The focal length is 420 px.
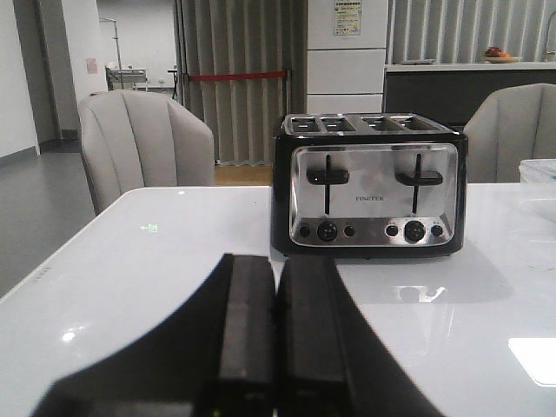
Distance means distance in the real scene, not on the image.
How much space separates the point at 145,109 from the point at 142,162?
0.645 feet

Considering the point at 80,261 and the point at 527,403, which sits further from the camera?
the point at 80,261

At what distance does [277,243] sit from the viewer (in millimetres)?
586

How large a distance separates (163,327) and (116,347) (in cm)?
39.2

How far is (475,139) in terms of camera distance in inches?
62.56

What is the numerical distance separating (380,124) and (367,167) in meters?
0.145

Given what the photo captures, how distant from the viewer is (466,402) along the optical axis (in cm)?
34.7

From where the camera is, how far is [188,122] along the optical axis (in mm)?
1609

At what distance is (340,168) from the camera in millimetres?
549

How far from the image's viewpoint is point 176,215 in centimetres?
77.6

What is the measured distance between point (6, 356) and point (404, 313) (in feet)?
1.327

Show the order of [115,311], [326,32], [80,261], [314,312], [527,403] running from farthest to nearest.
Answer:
[326,32] > [80,261] > [115,311] > [527,403] > [314,312]

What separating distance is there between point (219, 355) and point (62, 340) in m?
0.434

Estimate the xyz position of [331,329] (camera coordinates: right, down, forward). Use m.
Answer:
(0.010, 0.027, 0.083)

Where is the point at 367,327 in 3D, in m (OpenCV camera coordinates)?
(0.018, 0.028, 0.086)

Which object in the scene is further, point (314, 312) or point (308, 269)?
point (308, 269)

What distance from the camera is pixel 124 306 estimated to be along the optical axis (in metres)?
0.494

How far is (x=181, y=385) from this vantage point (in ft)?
0.205

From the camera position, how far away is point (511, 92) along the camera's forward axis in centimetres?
160.5

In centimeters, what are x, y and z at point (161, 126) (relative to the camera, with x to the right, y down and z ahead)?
(-43.5, -23.2, 158.0)

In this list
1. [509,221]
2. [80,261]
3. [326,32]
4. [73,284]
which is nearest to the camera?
[73,284]

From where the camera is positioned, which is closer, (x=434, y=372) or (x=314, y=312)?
(x=314, y=312)

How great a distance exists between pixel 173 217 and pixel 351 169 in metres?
0.369
